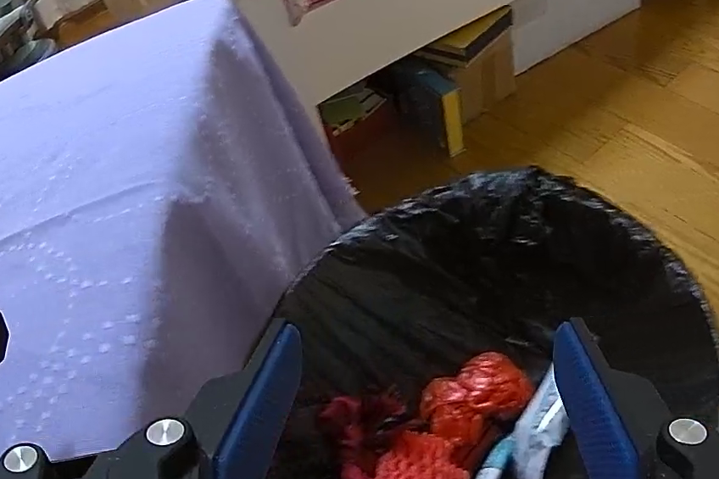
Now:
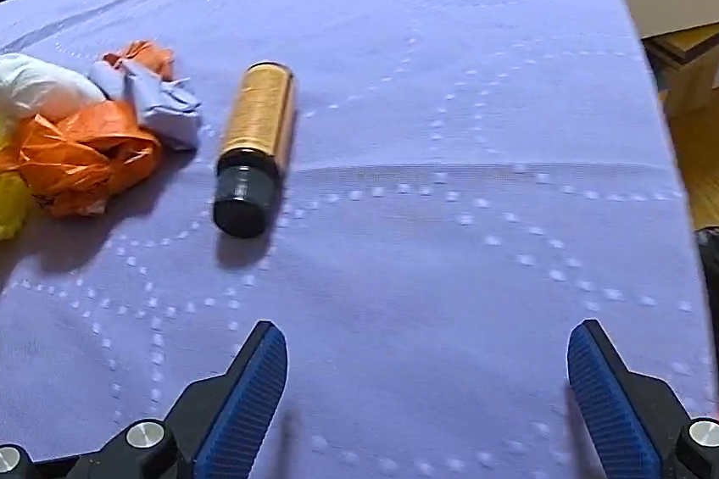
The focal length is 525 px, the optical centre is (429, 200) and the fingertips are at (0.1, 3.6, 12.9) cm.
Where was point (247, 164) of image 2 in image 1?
out of view
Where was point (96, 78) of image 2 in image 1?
out of view
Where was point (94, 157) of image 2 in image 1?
out of view
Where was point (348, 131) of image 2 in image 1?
[0, 220]
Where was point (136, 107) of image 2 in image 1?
out of view
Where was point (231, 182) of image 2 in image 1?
out of view
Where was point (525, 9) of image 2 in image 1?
[120, 90]
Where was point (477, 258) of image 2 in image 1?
[30, 283]
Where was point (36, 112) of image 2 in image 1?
out of view
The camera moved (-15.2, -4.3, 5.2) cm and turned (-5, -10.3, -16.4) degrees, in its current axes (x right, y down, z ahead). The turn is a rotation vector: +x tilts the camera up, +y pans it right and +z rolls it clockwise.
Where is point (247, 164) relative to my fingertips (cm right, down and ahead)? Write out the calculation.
In image 1: out of view, so can't triangulate
Depth ≈ 16.4 cm
Right of the camera ≈ -6.0 cm
Down from the camera ≈ -1.2 cm
From the fingertips = (right, down, depth) - fingertips = (-6.0, -1.2, 16.4) - (0.1, 3.6, 12.9) = (-6.1, -4.8, 3.5) cm
Would the fingertips close on that exact spot? no
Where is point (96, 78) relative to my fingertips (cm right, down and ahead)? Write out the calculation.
In image 1: out of view, so can't triangulate
Depth ≈ 20.0 cm
Right of the camera ≈ -15.3 cm
Down from the camera ≈ -5.6 cm
From the fingertips = (right, down, depth) - fingertips = (-15.3, -5.6, 20.0) - (0.1, 3.6, 12.9) = (-15.4, -9.2, 7.1) cm
Would the fingertips close on that exact spot? no
